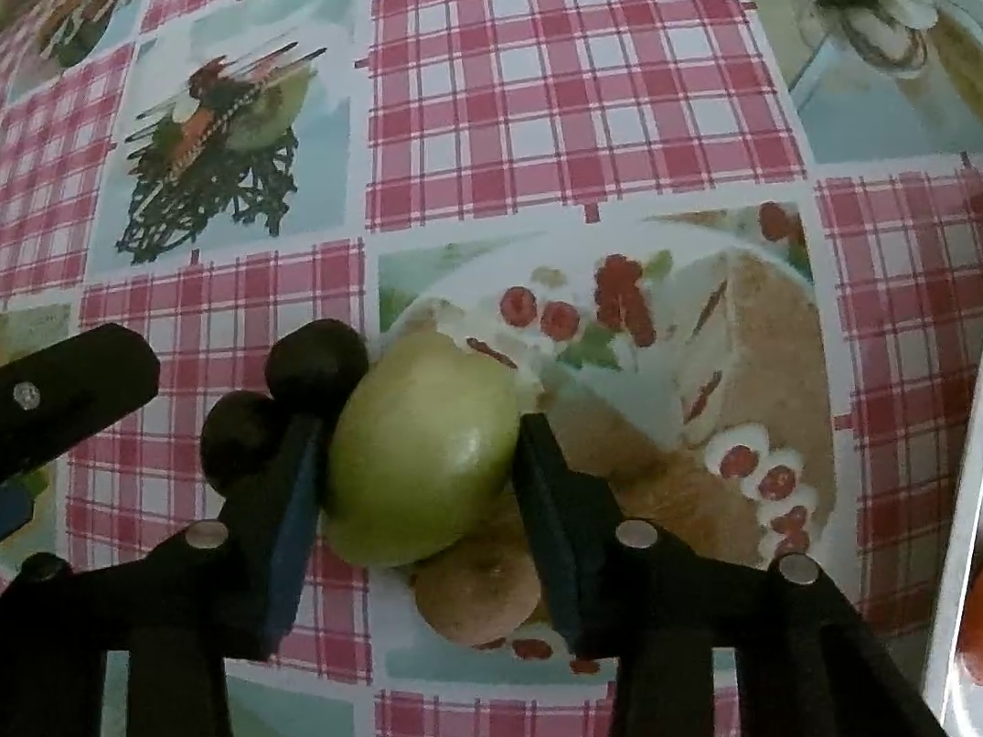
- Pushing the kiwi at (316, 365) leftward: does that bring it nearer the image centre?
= no
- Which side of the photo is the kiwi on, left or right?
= left
